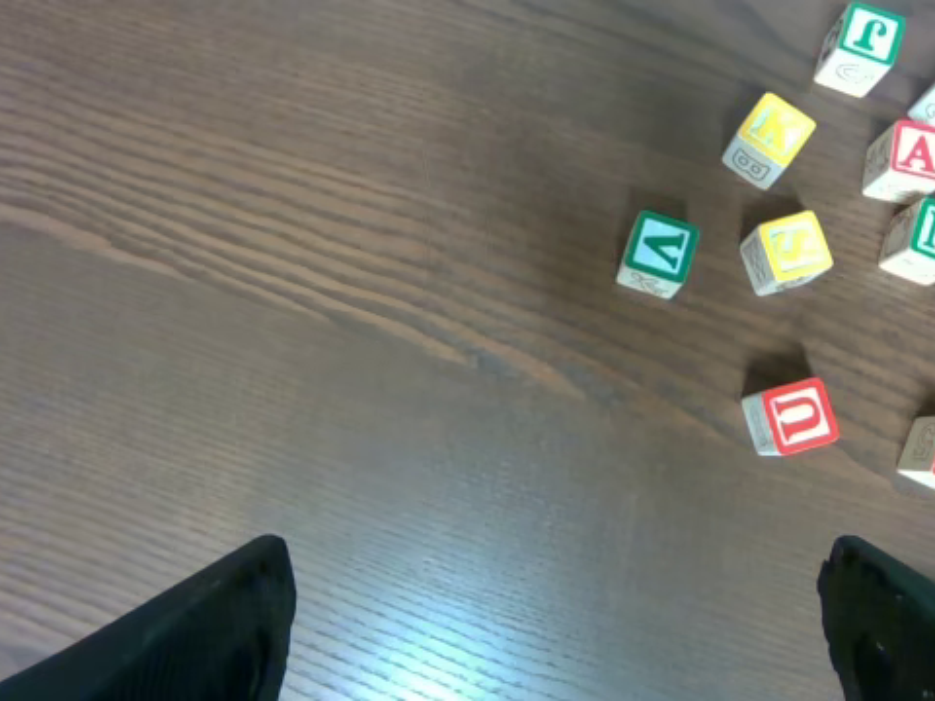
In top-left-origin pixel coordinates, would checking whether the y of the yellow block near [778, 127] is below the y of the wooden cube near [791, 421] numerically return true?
Yes.
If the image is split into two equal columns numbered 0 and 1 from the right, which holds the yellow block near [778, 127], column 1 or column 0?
Column 0.
